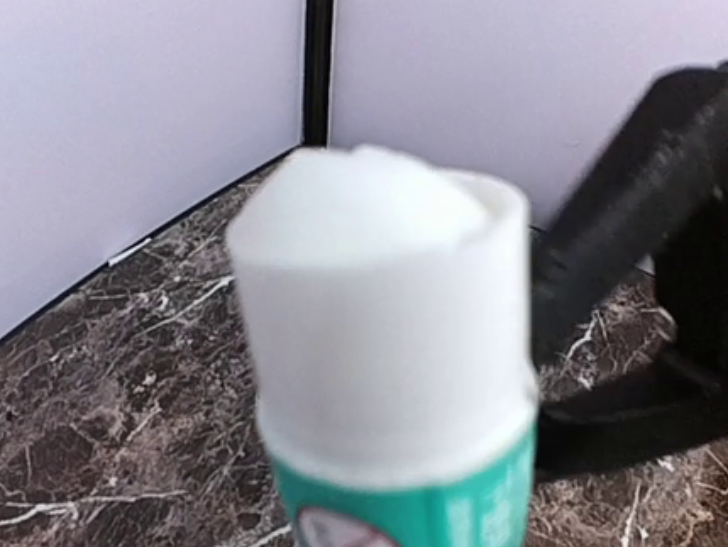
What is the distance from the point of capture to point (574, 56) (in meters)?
0.65

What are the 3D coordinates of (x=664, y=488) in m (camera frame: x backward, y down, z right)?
(-0.415, 0.177, 0.249)

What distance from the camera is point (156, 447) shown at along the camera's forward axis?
0.44 metres

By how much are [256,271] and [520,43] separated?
73.9cm

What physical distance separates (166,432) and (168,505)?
0.07 metres

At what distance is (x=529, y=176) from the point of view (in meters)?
0.77

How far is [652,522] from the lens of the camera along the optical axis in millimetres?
389

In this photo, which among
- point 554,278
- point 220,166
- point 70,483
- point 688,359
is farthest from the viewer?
point 220,166

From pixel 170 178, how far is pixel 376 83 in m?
0.34

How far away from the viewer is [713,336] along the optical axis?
8.8 cm

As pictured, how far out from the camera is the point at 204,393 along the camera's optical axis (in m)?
0.49

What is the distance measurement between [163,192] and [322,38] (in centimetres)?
33.8

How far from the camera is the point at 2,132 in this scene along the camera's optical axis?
0.48 meters

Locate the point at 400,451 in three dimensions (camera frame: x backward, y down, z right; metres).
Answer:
(-0.038, 0.012, 0.002)

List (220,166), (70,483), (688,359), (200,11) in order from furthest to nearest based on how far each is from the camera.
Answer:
(220,166), (200,11), (70,483), (688,359)

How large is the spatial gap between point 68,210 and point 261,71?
335 millimetres

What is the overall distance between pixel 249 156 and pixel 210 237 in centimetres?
19.7

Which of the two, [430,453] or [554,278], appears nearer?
[430,453]

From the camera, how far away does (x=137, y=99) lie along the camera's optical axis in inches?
24.21

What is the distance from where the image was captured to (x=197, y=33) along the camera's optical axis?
2.138ft

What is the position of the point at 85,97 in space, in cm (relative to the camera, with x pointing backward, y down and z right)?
(-55.2, -18.9, -29.5)

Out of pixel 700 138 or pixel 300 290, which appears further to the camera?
pixel 700 138

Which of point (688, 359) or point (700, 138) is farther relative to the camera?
point (688, 359)
